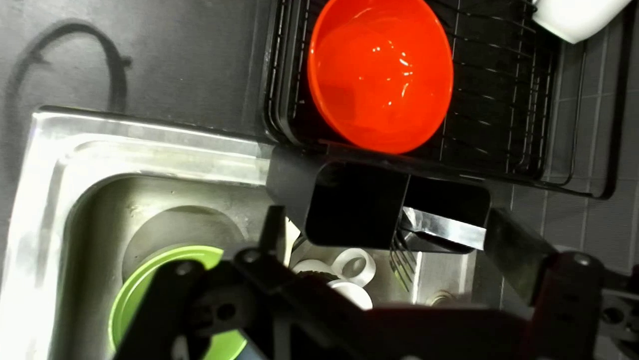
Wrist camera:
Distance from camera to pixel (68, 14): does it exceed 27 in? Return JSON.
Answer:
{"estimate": false}
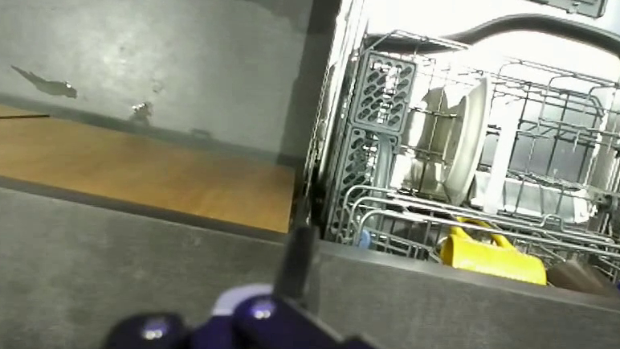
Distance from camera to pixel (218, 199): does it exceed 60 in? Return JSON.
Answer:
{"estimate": false}
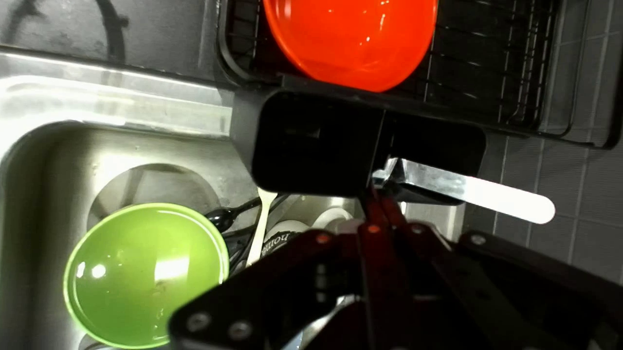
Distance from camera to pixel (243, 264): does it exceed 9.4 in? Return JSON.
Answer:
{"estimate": true}
